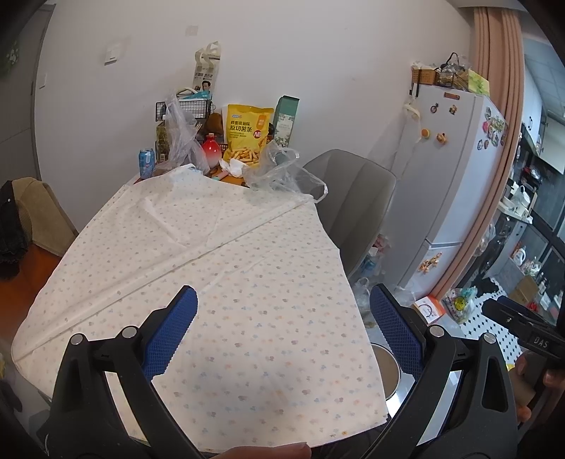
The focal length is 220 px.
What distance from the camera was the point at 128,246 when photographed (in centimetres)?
40.3

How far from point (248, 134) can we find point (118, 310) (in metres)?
0.797

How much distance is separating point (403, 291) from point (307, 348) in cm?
100.0

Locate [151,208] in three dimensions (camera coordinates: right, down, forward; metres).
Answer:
(-0.371, -0.050, 0.536)

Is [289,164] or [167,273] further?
[289,164]

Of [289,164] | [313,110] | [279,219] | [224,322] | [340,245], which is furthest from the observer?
[313,110]

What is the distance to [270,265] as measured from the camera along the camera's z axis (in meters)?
0.454

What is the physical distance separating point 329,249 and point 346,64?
41.11 inches

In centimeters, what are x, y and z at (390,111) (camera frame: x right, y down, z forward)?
(66.3, -70.6, 107.7)

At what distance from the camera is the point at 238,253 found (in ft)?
1.532

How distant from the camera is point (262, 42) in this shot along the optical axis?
2.629ft

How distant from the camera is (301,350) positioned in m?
0.302

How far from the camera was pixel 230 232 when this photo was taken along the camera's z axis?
19.41 inches

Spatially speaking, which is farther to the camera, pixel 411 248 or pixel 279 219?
pixel 411 248

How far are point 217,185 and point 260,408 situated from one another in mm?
611

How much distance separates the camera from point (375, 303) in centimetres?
10.1

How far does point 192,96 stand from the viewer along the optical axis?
2.642 ft

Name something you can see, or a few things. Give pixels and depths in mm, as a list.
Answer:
- snack pouch (249, 132): 850 mm
- can (146, 162): 665 mm
